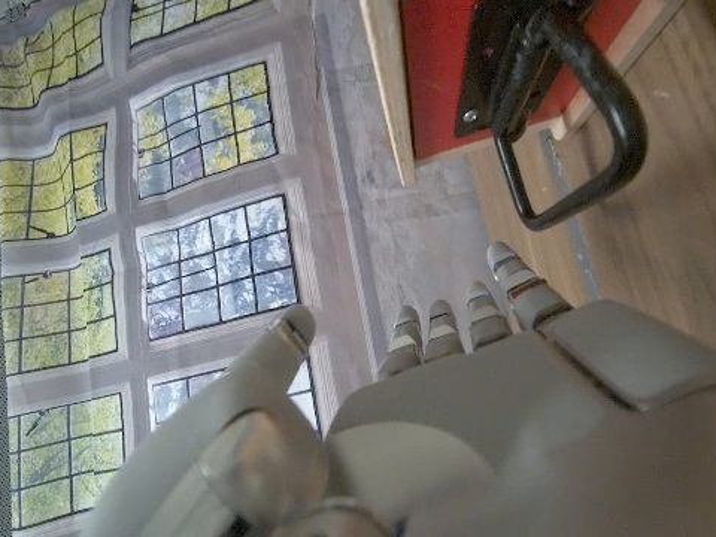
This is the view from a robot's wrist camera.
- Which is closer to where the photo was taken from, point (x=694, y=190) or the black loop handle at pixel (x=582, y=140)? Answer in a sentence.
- In this photo, of point (x=694, y=190) and the black loop handle at pixel (x=582, y=140), the one closer to the camera is point (x=694, y=190).
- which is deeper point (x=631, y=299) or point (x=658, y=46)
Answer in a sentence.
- As for point (x=631, y=299) and point (x=658, y=46), the farther away is point (x=631, y=299).
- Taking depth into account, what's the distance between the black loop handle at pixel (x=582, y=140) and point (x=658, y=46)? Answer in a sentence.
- The actual distance between the black loop handle at pixel (x=582, y=140) and point (x=658, y=46) is close to 0.068m.
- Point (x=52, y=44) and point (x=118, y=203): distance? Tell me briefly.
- Between point (x=52, y=44) and point (x=118, y=203), the distance is 0.403m.
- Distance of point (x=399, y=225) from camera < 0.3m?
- No
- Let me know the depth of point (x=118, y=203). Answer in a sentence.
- From where the picture was taken, point (x=118, y=203) is about 0.627m away.
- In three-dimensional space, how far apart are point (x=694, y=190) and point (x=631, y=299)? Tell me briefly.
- Straight-line distance, point (x=694, y=190) to point (x=631, y=299): 0.072m.
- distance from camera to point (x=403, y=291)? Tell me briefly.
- The camera sees point (x=403, y=291) at a depth of 0.480m.
